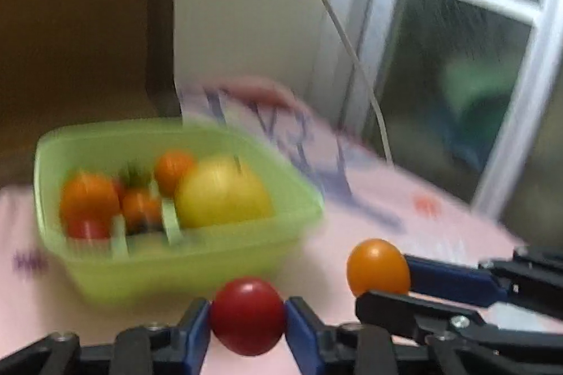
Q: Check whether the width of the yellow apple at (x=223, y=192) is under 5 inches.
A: Yes
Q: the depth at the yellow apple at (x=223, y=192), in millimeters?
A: It's roughly 252 millimeters from the lens.
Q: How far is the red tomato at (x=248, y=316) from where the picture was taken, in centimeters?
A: Somewhere near 13.8 centimeters.
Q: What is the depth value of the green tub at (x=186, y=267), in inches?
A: 8.6 inches or so.
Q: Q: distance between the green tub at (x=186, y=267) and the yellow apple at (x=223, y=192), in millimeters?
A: Roughly 56 millimeters.
